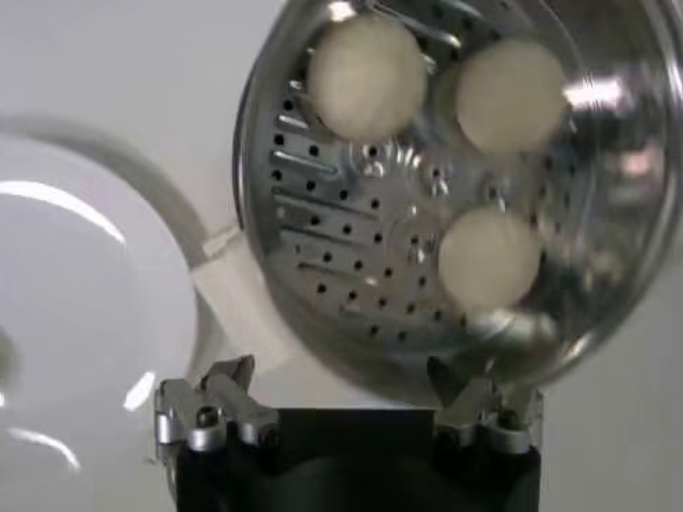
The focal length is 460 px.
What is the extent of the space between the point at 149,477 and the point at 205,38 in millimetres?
446

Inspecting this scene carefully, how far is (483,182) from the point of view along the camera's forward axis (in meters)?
0.355

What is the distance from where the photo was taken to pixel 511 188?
362 mm

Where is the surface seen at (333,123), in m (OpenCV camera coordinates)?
(-0.006, -0.087, 0.298)

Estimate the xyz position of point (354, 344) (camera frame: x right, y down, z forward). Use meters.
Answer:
(0.009, 0.064, 0.332)

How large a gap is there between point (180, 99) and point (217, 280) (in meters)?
0.237

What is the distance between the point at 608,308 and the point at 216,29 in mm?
401

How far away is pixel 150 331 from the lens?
1.448ft

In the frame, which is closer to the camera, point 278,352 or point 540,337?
point 278,352

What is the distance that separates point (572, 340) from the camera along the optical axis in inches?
12.98

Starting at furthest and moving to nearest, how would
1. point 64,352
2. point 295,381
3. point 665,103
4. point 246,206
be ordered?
point 295,381 → point 64,352 → point 665,103 → point 246,206

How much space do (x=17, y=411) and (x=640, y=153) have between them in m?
0.575

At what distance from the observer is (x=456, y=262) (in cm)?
33.8

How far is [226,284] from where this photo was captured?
0.263 m

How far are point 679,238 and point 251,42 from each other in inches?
21.76

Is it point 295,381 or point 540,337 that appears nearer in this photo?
point 540,337

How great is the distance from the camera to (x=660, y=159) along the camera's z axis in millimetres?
320

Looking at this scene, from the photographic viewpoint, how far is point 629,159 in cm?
33.9

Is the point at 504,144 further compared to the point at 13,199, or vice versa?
the point at 13,199

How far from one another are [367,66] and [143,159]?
9.69 inches

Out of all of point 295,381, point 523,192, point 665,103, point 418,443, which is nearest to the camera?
point 418,443

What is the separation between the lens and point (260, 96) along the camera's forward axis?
29.0cm

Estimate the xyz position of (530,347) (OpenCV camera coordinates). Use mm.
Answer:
(141, 68, 346)
